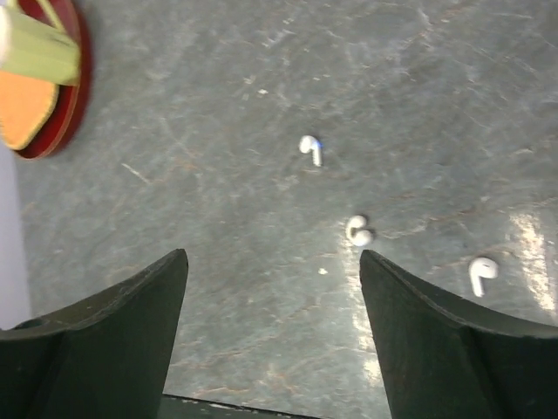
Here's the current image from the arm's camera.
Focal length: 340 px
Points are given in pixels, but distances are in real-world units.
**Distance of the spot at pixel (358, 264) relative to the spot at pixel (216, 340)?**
Roughly 20.9 cm

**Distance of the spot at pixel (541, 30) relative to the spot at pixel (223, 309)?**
Roughly 39.6 cm

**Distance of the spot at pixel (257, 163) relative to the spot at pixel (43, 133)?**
Roughly 45.3 cm

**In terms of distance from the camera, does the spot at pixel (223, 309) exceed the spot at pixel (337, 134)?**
Yes

